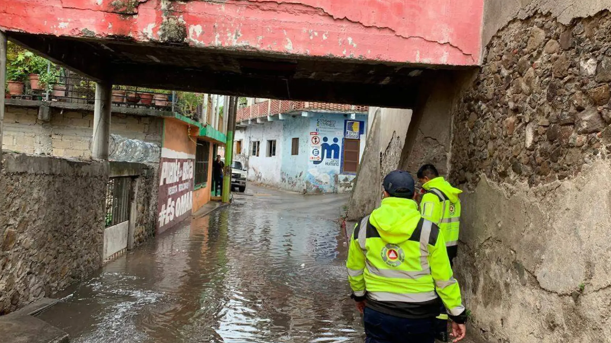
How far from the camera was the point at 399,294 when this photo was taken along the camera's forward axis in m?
2.93

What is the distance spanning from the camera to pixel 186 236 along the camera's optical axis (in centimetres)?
1132

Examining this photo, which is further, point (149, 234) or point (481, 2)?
point (149, 234)

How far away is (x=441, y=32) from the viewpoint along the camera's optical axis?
5.22 metres

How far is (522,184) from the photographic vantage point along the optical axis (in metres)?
4.07

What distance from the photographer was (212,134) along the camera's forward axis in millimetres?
17127

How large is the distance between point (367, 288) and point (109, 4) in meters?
3.94

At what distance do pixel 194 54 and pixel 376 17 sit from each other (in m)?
2.49

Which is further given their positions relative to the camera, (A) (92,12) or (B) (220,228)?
(B) (220,228)

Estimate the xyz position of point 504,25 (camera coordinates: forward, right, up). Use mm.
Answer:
(4656, 1928, 1412)

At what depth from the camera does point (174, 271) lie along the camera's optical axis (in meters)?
7.81

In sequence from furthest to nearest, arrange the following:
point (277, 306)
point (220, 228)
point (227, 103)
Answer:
point (227, 103), point (220, 228), point (277, 306)

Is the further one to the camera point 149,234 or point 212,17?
point 149,234

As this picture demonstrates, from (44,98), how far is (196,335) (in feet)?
29.3

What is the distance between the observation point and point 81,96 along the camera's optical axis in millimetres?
11626

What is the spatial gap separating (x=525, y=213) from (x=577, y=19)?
1535mm

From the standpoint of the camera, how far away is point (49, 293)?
6.07 metres

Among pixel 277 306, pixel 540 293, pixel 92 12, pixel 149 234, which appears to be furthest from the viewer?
pixel 149 234

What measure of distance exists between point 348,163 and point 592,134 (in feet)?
77.2

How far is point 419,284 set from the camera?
9.58ft

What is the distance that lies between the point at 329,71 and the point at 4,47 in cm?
393

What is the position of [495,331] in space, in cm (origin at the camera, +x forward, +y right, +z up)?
(438, 171, -144)

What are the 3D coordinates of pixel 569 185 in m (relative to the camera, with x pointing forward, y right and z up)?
(3.38, 1.86, -0.10)
